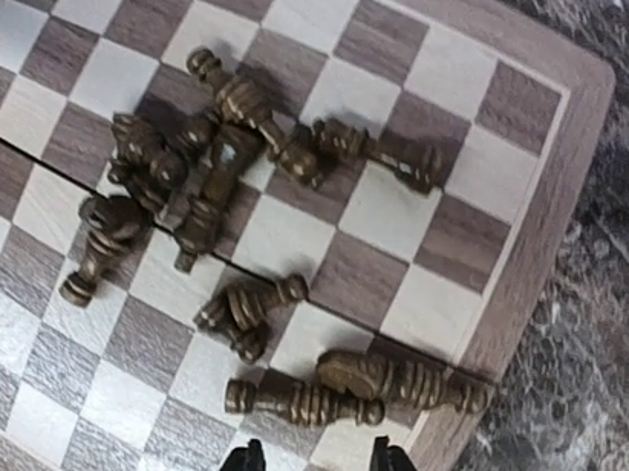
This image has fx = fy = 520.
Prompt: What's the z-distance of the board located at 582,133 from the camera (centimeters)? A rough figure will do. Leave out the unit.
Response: 19

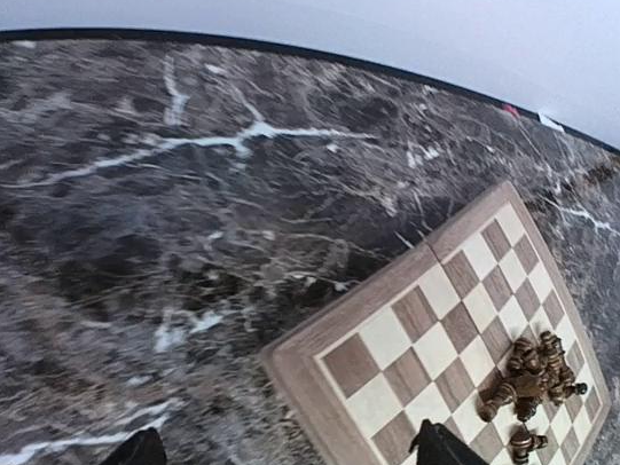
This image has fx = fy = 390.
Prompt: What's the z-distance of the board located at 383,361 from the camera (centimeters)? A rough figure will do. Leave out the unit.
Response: 24

